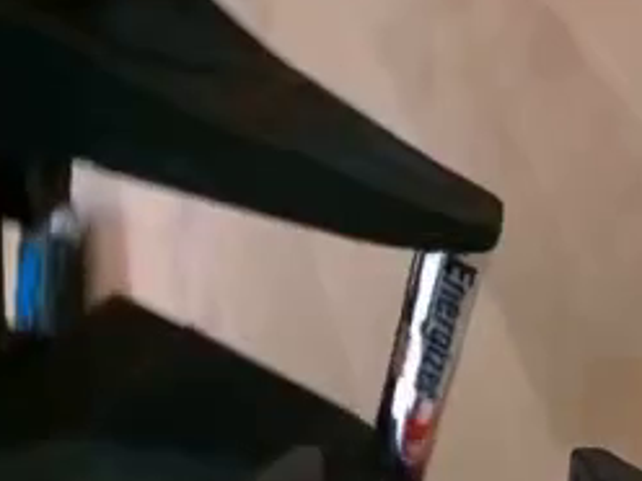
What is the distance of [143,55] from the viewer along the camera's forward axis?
0.12m

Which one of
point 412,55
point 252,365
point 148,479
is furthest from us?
point 412,55

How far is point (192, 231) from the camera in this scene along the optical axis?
11.99 inches

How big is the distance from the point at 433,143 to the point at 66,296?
19.5cm

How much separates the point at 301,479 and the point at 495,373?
98 mm

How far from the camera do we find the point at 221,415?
0.458 feet

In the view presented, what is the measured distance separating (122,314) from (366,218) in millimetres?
75

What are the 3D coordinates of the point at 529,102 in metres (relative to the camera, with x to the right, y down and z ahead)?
(0.049, -0.032, 0.196)

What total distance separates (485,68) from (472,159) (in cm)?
2.4

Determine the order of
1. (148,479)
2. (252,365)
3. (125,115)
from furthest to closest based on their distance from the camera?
(252,365) → (148,479) → (125,115)

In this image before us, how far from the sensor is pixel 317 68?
10.72 inches

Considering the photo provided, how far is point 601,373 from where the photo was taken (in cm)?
15.8

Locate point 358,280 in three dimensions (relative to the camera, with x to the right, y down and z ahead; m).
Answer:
(0.010, 0.011, 0.225)

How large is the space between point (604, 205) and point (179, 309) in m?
0.17

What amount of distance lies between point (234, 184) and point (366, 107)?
140 mm

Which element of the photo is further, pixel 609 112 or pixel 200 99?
pixel 609 112

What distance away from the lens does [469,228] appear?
0.357 ft

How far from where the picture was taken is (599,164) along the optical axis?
0.574 feet

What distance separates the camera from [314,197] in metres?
0.11

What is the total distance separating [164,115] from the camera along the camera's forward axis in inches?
4.22

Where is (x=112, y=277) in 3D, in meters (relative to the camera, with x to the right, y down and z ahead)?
(-0.083, 0.016, 0.345)

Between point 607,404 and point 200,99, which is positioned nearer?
point 200,99

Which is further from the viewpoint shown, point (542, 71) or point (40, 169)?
point (542, 71)
